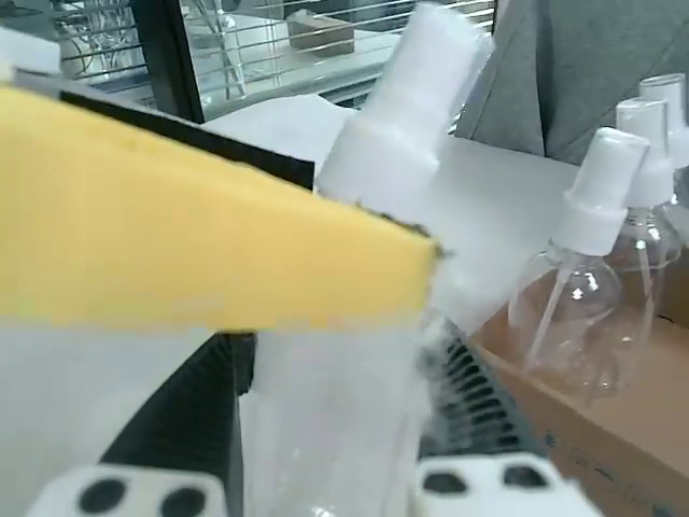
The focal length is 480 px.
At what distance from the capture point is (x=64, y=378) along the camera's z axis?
295mm

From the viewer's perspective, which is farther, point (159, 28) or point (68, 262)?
point (159, 28)

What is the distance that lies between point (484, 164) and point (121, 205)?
490 mm

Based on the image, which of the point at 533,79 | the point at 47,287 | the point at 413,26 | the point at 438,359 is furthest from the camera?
the point at 533,79

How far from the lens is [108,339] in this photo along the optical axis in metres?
0.322

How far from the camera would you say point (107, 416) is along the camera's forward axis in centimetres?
26.9

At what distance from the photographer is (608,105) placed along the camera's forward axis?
17.21 inches

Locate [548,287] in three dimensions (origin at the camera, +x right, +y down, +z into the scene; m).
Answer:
(0.077, 0.011, 0.194)

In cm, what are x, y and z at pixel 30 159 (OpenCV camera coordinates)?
(-3.8, -1.2, 5.7)

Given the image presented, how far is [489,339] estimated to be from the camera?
0.231m

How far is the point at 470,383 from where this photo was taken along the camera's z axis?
0.347 feet

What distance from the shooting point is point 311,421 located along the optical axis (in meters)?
0.128

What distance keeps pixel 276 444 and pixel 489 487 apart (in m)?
0.069

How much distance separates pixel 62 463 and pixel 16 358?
0.104m

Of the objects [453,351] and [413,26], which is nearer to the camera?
[413,26]

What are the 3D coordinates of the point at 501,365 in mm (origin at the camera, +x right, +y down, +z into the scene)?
(63, 46, 208)

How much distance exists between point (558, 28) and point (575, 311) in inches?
14.03

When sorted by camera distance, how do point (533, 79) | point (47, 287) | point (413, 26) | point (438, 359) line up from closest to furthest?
1. point (47, 287)
2. point (413, 26)
3. point (438, 359)
4. point (533, 79)

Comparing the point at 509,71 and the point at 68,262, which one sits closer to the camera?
the point at 68,262

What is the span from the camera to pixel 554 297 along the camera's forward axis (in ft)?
0.631

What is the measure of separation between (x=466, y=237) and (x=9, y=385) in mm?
331

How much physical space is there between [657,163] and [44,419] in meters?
0.328

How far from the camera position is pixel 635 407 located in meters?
0.248
